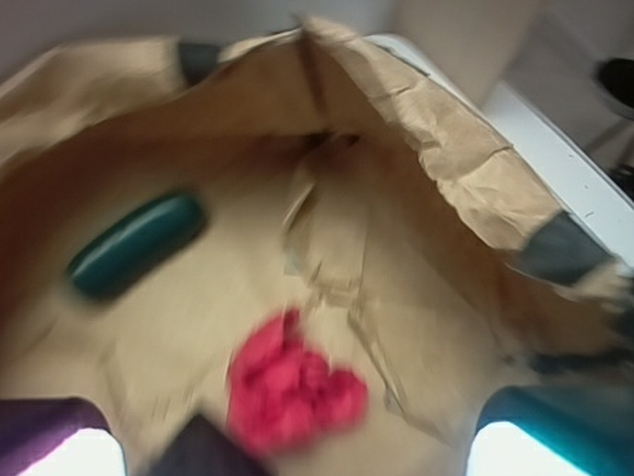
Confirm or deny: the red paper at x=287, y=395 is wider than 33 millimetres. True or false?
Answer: True.
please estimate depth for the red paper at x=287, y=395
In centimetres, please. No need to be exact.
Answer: I'd say 18 centimetres.
